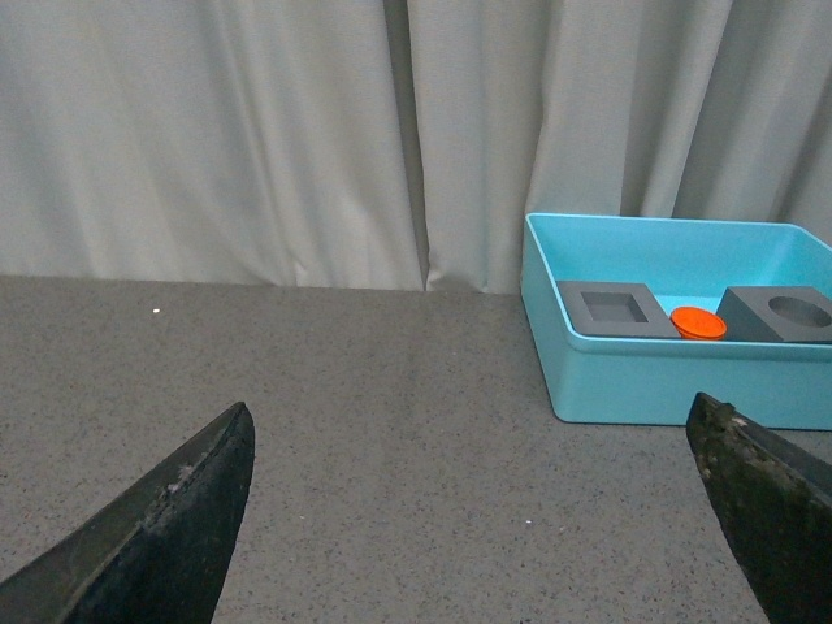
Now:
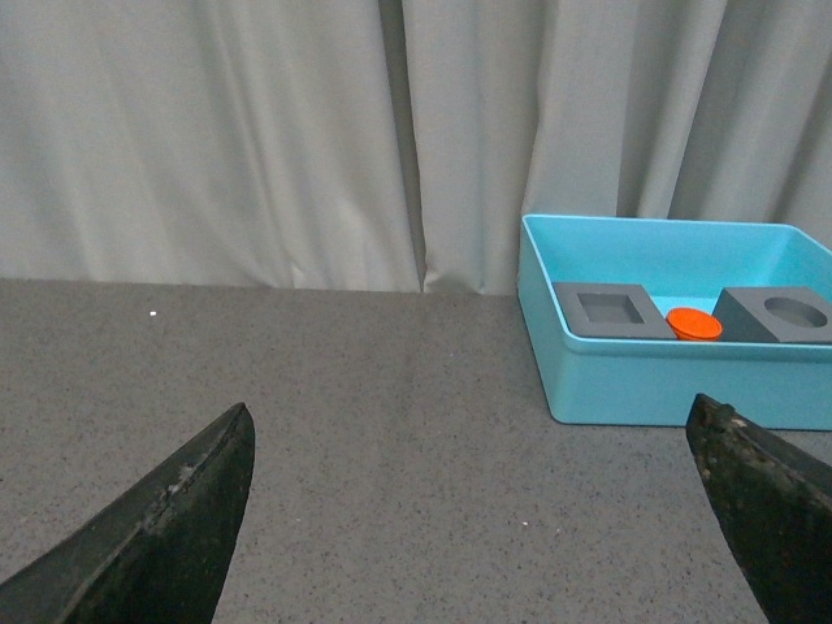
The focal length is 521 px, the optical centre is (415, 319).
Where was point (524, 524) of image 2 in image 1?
[528, 523]
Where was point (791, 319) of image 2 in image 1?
[795, 318]
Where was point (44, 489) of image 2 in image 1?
[48, 485]
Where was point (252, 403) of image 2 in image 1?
[256, 401]
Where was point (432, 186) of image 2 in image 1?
[436, 184]
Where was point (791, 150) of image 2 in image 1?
[795, 149]
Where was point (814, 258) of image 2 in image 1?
[818, 257]
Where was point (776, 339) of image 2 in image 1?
[781, 339]
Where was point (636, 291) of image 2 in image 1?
[640, 290]
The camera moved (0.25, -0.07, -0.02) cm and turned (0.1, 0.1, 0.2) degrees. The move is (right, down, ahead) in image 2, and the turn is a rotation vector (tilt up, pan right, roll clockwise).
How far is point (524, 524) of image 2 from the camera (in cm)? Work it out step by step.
In image 1: (528, 523)
Lens distortion: small
Corrected for the turn = (528, 523) rotated by (-0.1, -0.1, -0.2) degrees = (528, 524)
Disparity in x = 528 − 524 = 4 px, too small to triangulate
Depth by eye ≈ 37.7 cm
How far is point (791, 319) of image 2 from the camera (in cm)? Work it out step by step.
In image 1: (795, 318)
Lens distortion: small
Corrected for the turn = (795, 318) rotated by (-0.1, -0.1, -0.2) degrees = (794, 318)
Disparity in x = 794 − 791 = 3 px, too small to triangulate
Depth by eye ≈ 48.9 cm
